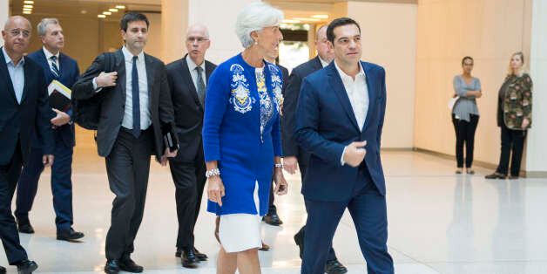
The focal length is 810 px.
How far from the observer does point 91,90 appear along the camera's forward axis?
5996mm

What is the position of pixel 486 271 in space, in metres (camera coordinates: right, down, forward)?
(1.74, 1.10, 6.61)

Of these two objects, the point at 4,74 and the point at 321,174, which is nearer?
the point at 321,174

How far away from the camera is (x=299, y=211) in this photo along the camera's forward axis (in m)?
9.45

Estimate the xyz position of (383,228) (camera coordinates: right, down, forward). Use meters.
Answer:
(0.62, 0.52, 4.59)

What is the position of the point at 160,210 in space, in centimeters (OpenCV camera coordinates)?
(-129, 84, 929)

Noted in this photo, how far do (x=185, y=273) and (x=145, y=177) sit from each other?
807 mm

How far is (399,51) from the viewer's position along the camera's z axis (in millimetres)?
17641

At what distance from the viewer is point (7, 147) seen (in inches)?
237

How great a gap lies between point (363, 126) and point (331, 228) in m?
0.62

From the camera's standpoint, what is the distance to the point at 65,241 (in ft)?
24.3

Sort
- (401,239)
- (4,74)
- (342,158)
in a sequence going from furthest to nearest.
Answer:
(401,239) > (4,74) > (342,158)

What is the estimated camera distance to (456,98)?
45.9 feet

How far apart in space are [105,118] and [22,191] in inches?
85.9

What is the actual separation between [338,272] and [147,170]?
1688 millimetres

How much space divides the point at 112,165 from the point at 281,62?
19.7 metres

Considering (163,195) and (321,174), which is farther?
(163,195)

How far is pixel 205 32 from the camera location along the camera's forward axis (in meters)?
6.70

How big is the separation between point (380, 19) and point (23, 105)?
12.1 metres

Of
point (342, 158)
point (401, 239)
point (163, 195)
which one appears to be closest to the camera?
point (342, 158)

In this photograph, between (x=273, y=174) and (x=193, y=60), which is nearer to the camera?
(x=273, y=174)

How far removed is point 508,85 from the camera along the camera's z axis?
13.1 meters

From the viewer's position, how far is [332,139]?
4629mm
